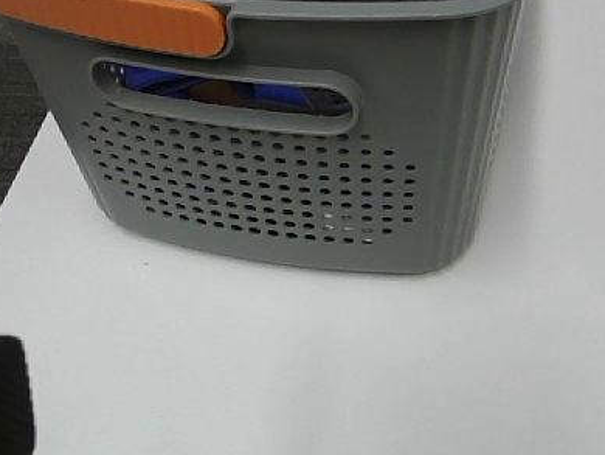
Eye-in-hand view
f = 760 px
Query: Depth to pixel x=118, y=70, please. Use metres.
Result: 0.374 m.
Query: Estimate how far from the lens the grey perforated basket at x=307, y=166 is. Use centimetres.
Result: 36.3 cm.
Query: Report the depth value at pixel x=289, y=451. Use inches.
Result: 14.9 in.
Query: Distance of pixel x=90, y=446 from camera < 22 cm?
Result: Nope.
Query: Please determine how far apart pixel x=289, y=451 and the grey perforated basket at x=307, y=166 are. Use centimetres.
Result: 13.8 cm.
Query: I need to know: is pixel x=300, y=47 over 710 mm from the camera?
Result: Nope.
